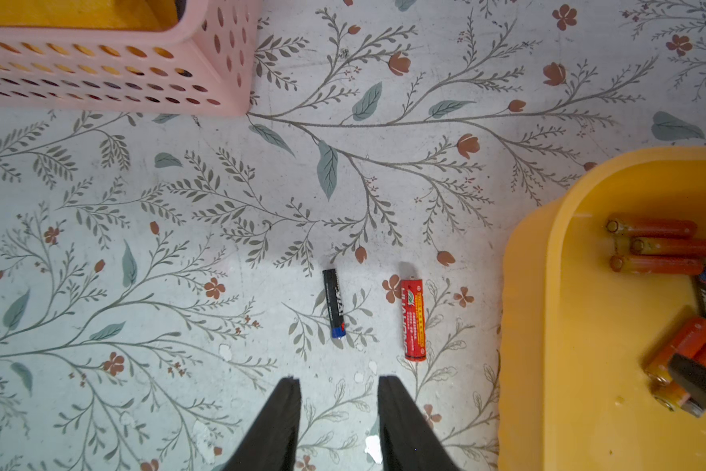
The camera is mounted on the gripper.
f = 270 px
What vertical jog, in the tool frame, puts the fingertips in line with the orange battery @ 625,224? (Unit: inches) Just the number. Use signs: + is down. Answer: -0.7
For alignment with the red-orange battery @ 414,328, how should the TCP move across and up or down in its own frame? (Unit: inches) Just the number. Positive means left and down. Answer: -1.7, 1.4
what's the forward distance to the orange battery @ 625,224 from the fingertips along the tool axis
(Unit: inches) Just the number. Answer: 3.6
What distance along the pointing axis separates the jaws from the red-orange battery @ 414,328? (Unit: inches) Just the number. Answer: 2.6
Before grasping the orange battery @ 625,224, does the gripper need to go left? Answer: No
